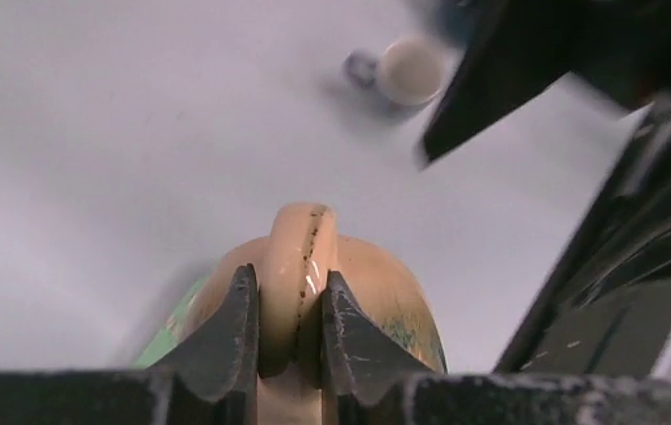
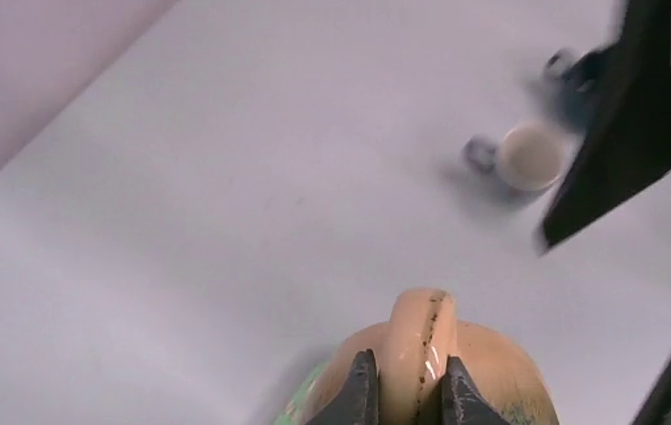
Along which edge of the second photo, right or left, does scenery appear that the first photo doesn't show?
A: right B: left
B
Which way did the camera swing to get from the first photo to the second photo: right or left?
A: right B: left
B
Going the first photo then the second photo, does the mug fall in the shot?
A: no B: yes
B
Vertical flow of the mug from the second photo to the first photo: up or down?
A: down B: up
B
